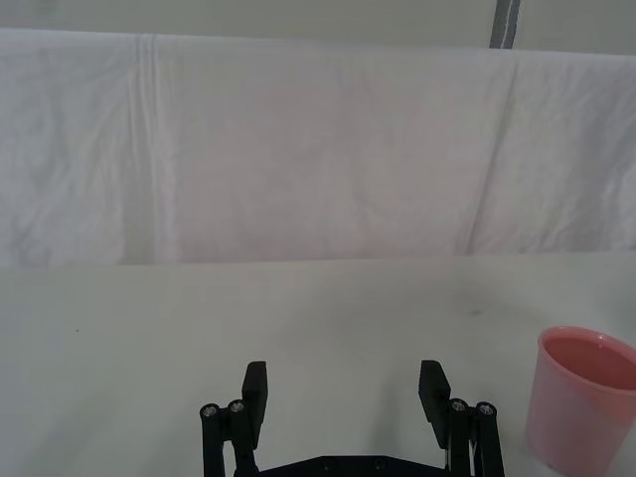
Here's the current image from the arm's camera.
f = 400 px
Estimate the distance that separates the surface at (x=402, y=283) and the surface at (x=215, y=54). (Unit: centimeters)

37.9

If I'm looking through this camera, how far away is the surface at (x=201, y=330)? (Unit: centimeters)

42.4

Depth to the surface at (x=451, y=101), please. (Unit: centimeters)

55.2

